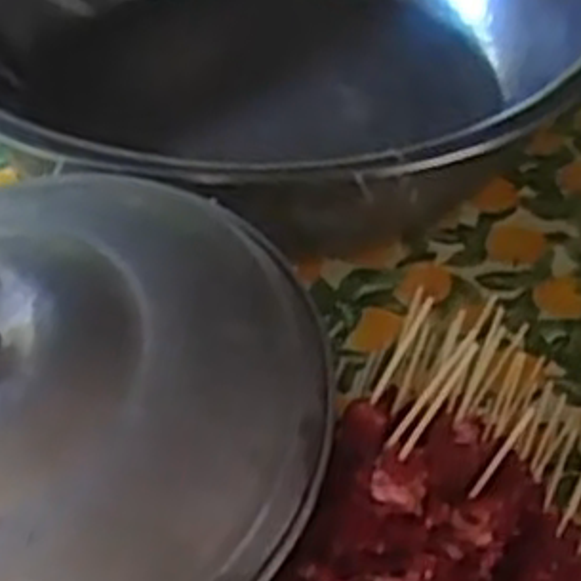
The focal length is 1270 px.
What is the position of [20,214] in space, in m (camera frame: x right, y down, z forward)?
(-0.157, -0.043, 0.769)

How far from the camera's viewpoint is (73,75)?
1.191m

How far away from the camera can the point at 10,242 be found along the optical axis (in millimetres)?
734

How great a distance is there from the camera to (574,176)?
3.713 ft

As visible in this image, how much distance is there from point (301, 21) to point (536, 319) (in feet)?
1.569

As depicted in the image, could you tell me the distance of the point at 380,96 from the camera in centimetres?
122.0

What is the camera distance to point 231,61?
1.257 m

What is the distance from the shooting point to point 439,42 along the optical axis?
1.257 metres

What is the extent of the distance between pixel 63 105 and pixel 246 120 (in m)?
0.166

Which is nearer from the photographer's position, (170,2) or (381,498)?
(381,498)

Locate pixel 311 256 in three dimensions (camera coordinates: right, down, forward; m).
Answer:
(0.017, -0.026, 1.022)

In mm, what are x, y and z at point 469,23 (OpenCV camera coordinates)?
(171, -252, 1239)

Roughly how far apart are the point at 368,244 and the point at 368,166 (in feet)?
0.544

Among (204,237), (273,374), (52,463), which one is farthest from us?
(204,237)

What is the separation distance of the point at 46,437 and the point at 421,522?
0.652 feet

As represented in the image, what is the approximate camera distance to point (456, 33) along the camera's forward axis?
1.251 meters

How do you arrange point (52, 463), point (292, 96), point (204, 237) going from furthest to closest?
point (292, 96) > point (204, 237) > point (52, 463)

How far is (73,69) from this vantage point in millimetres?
1186

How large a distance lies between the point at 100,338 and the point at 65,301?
0.031 metres

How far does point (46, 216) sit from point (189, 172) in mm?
125

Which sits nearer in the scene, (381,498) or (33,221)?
(381,498)

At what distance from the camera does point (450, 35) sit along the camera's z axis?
1252mm
